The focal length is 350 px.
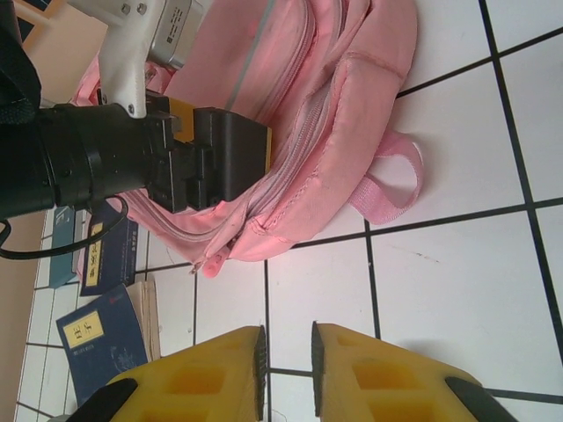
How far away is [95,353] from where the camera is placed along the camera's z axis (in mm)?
432

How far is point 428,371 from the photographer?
0.209 feet

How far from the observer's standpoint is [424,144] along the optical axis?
0.791ft

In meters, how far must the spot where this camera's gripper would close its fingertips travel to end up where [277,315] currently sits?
0.207

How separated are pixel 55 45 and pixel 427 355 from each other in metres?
0.760

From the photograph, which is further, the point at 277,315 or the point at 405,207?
the point at 277,315

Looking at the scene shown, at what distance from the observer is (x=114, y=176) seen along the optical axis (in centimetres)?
20.6

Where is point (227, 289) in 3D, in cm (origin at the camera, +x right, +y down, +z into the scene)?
(-5.2, 7.3, 33.7)

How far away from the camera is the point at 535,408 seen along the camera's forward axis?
178 millimetres

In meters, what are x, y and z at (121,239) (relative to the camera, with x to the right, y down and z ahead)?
(-0.217, 0.034, 0.472)

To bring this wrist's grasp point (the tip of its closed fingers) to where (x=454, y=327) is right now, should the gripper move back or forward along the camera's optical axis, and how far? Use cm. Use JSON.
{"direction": "forward", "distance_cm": 11.6}

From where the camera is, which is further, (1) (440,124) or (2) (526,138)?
(1) (440,124)

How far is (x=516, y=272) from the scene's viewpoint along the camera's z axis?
19.4cm

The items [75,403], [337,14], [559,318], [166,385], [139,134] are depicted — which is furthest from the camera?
[75,403]

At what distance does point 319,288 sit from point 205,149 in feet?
0.451

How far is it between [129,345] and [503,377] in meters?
0.361

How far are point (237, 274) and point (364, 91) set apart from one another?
199 millimetres

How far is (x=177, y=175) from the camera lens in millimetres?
214

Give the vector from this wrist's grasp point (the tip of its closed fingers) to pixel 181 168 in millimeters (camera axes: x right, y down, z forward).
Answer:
(-64, -63, 121)

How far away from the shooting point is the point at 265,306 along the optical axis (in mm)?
303

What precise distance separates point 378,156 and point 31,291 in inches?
29.31

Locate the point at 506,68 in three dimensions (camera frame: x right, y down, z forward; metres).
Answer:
(0.142, -0.092, 0.217)

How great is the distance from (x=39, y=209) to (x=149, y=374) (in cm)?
16.7

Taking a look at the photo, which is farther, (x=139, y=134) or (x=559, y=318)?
(x=139, y=134)

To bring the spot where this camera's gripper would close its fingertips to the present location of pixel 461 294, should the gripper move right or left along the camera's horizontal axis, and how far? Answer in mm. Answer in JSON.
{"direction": "right", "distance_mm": 107}

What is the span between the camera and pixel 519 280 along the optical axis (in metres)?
0.193

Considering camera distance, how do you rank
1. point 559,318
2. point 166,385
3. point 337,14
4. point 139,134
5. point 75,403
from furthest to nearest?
1. point 75,403
2. point 337,14
3. point 139,134
4. point 559,318
5. point 166,385
